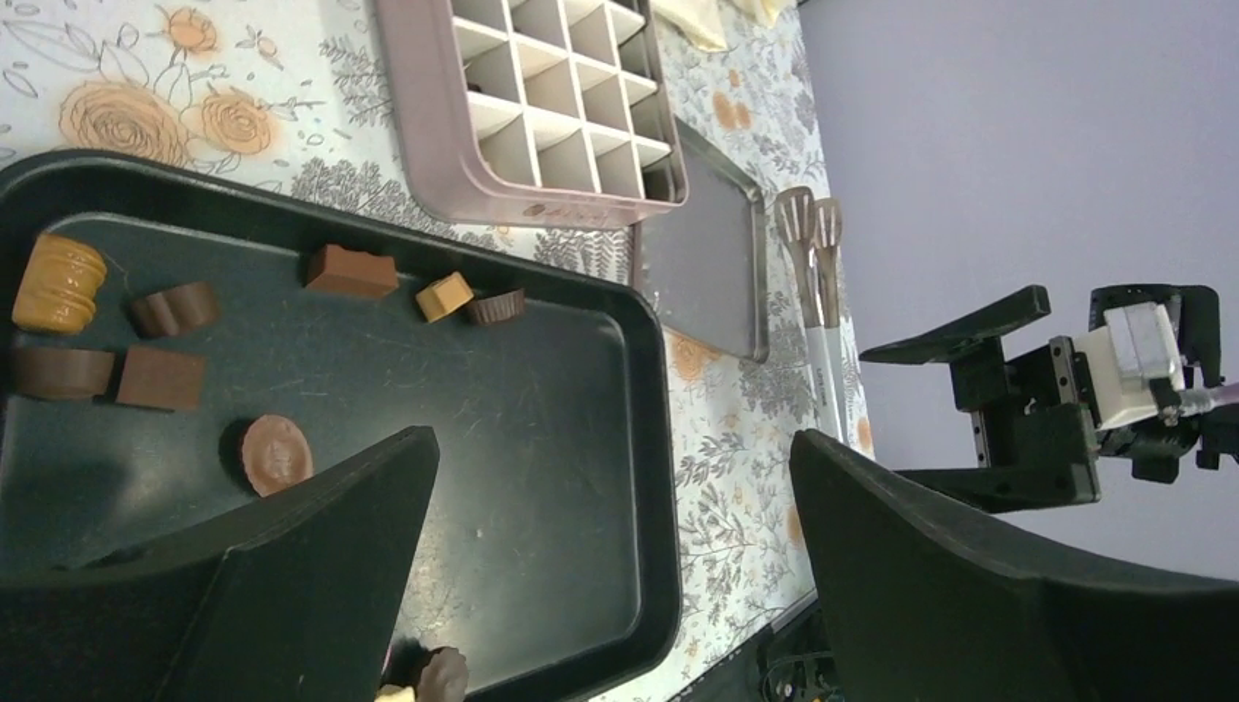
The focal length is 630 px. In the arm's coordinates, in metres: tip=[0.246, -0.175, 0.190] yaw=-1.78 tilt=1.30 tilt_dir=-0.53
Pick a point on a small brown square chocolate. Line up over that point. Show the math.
Small brown square chocolate: at (165, 373)
Going straight down, the gripper lands at: (296, 479)
Offset right in the image ≈ -0.058 m
Offset up in the image ≈ 0.032 m
Image right, in the arm's axes = (cos(yaw), sin(yaw)) = (cos(-1.78), sin(-1.78)) = (-0.208, -0.978)
Image up, in the arm's axes = (-sin(yaw), cos(yaw)) = (0.978, -0.208)
Move = offset right · image right + offset up · image up = -0.058 · (-0.208, -0.978) + 0.032 · (0.978, -0.208) = (0.043, 0.050) m
Target = tip + move = (0.246, -0.175) + (0.043, 0.050) = (0.289, -0.125) m
Distance to move = √(0.043² + 0.050²) = 0.066 m
Lined up before the move (within 0.02 m)? 0.066 ≥ 0.02, so no
